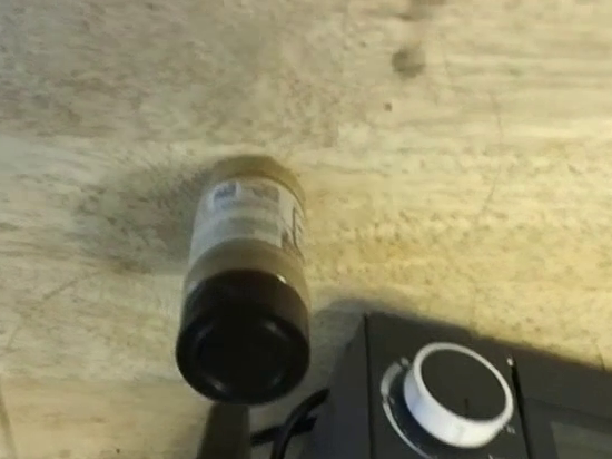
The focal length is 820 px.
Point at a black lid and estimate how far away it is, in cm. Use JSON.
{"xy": [240, 351], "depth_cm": 26.0}
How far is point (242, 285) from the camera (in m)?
0.259
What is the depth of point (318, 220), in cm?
34.5
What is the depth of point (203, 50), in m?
0.301
